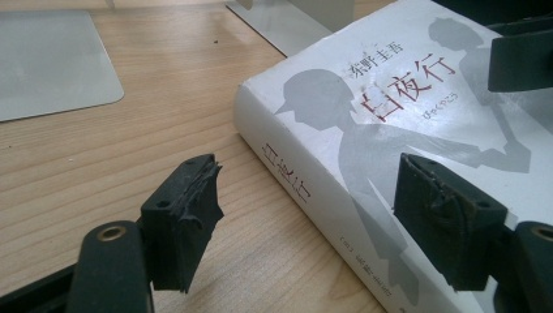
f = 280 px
Can you see whether the point at (163, 210) or the point at (401, 240) is farther from the camera?

point at (401, 240)

Please compute the straight-line distance between the point at (401, 240) and the point at (34, 298). [cm]

11.3

In terms of distance to the camera, which is greater: the point at (34, 298) or the point at (282, 34)?

point at (282, 34)

What's the range from the camera to the point at (218, 252)? [cm]

13.5

Taking 7.8 cm as the threshold, is the point at (515, 201) beyond it from the camera? (yes/no)

yes

How far away does the point at (41, 189) sit from the point where this was shot? [cm]

13.7

